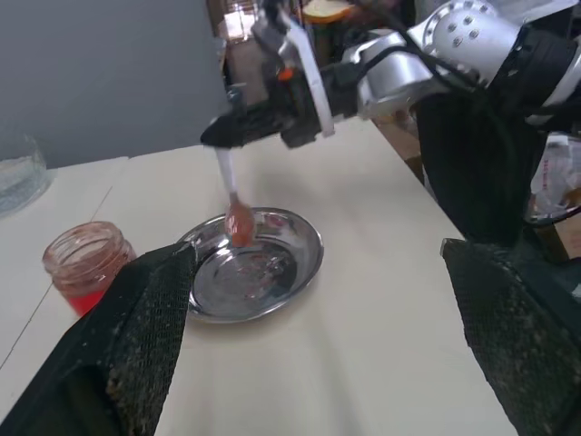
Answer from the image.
Say which is more distant from the camera: the surface at (1, 325) or the surface at (145, 277).
surface at (1, 325)
In terms of depth, which comes first from the camera: the surface at (526, 358) or the surface at (243, 284)?
surface at (526, 358)
How far away from the viewer does the surface at (393, 254) sit in inches? No need to be exact.
12
